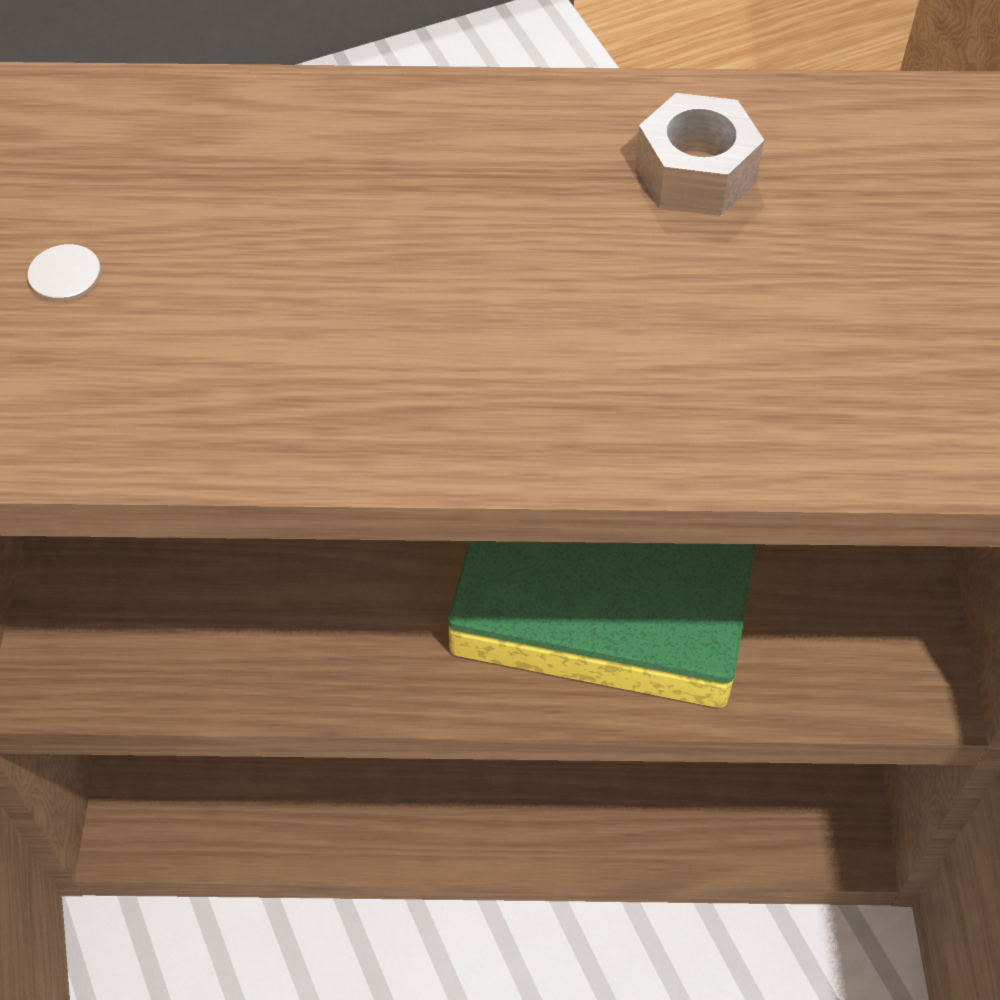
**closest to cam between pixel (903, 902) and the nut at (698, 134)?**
The nut at (698, 134).

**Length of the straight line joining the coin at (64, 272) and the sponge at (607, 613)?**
20.4 cm.

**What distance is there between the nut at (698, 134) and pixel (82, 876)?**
38.7 cm.

